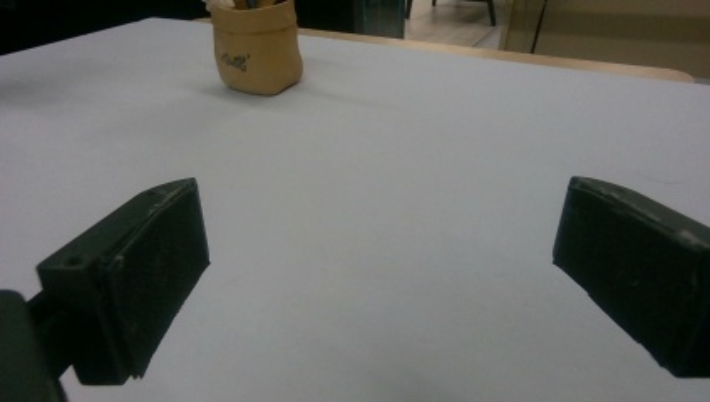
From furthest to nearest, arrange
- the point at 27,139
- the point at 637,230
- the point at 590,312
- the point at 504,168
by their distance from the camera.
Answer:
the point at 27,139 > the point at 504,168 > the point at 590,312 > the point at 637,230

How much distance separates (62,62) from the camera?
0.47 metres

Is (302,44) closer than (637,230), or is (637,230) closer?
(637,230)

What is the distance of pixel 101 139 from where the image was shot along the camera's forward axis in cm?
30.5

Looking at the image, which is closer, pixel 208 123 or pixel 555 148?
pixel 555 148

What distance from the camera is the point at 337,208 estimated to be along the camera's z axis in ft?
0.72

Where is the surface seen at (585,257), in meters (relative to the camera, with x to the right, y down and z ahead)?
(0.054, 0.013, 0.084)

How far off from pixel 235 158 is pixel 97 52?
15.66 inches

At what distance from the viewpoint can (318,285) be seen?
0.575ft

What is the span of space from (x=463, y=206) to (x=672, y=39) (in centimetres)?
144.3

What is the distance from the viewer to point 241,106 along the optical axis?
1.119ft

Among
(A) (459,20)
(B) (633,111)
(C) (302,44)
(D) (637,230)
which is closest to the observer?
(D) (637,230)

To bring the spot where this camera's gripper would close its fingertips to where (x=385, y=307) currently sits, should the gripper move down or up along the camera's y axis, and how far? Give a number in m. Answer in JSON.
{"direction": "down", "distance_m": 0.041}

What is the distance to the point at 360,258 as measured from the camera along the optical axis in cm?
18.7

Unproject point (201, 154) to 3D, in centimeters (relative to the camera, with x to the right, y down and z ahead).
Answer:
(-11.6, -3.5, 27.5)

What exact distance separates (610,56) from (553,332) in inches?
59.13

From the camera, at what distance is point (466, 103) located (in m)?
0.32

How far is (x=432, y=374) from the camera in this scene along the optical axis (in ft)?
0.46

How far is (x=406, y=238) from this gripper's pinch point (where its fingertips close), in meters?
0.09

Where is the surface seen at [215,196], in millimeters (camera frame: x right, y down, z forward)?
(-90, -2, 234)

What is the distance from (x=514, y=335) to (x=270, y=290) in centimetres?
11.0

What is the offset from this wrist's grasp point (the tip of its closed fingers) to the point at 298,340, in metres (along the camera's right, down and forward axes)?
(-0.032, 0.053, 0.041)

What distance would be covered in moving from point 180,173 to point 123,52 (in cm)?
36.1

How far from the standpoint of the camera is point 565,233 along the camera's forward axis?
90 mm

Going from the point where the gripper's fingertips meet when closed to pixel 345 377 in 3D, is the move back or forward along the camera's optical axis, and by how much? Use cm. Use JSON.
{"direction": "forward", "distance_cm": 2.8}

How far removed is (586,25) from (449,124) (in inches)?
52.58

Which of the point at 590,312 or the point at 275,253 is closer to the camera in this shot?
the point at 590,312
